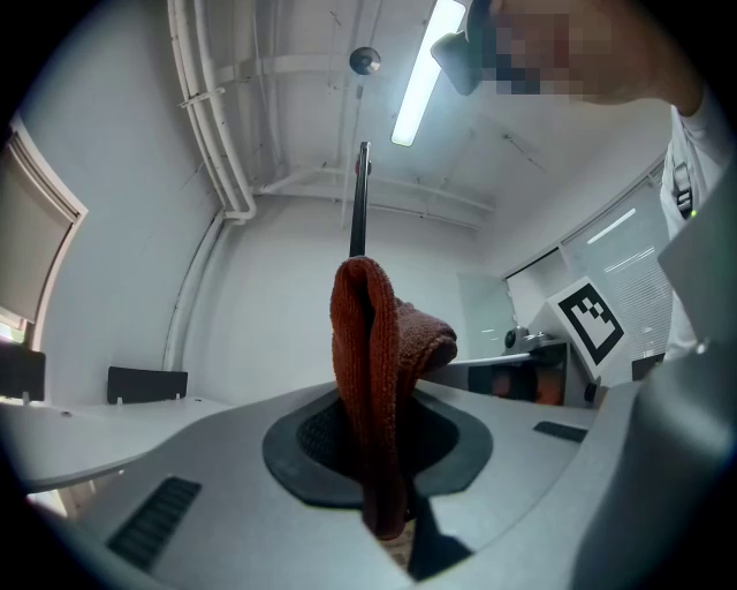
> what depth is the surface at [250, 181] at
171 cm
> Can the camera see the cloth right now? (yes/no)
yes
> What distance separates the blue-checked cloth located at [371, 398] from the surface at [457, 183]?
I can't tell, because I don't see any blue-checked cloth.
